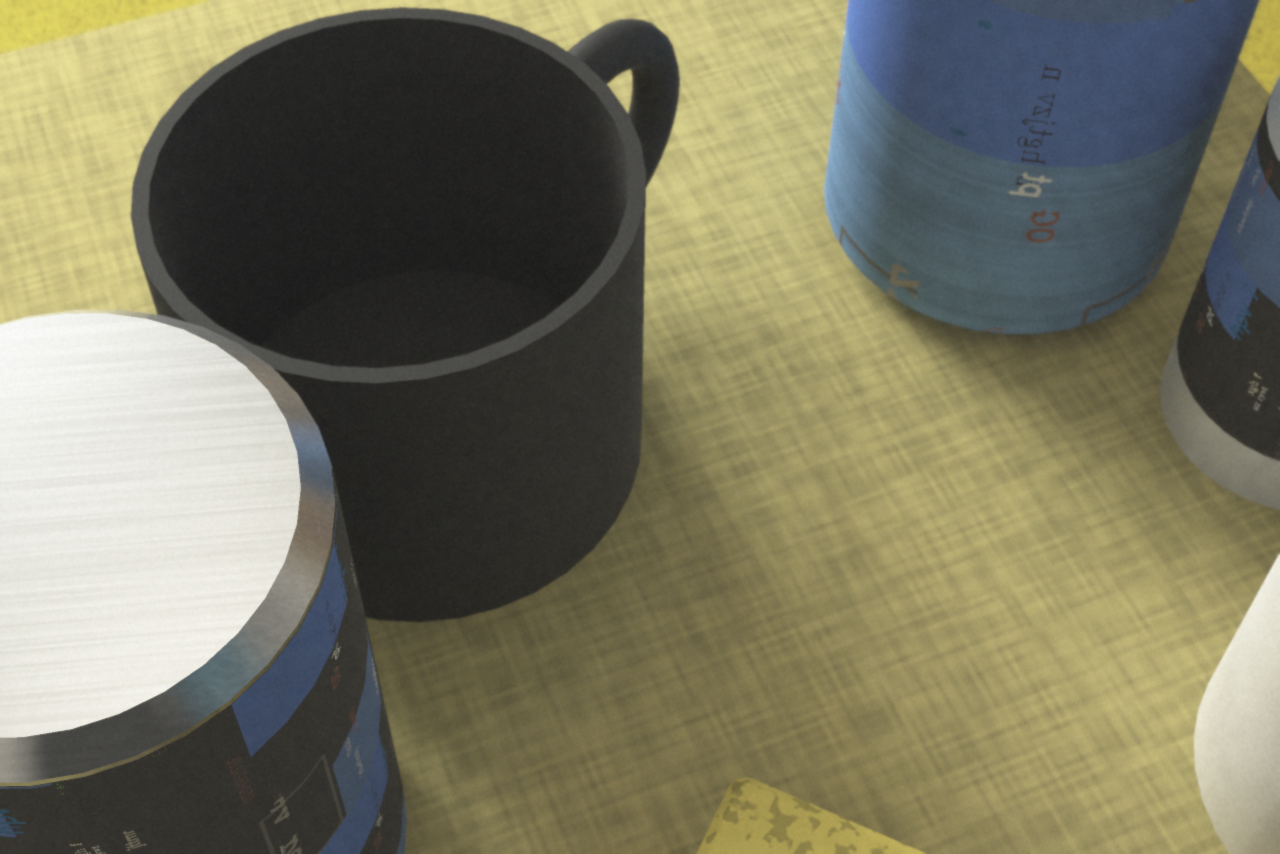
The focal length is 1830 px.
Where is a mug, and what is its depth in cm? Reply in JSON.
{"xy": [425, 255], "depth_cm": 39.9}
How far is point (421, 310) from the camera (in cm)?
39.6
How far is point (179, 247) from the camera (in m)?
0.339
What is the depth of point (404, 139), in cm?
37.0
